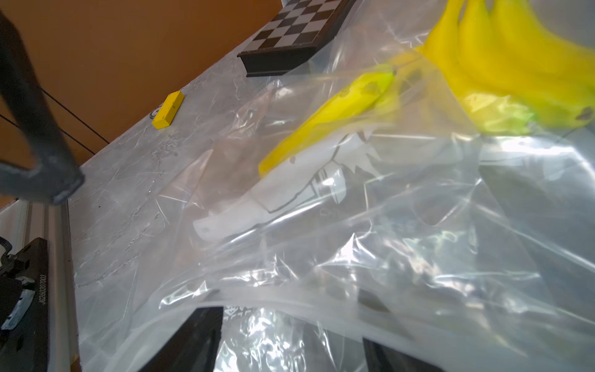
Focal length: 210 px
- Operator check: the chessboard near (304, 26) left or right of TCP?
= right
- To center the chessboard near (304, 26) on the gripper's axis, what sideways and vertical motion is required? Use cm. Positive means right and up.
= [2.0, 15.2]
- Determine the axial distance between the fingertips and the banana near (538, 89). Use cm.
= 8.2
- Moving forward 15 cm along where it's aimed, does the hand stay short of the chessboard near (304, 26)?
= Yep.
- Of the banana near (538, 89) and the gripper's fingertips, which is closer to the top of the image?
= The banana near (538, 89).
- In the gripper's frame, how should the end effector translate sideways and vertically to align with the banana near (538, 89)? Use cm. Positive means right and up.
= [15.7, 7.7]
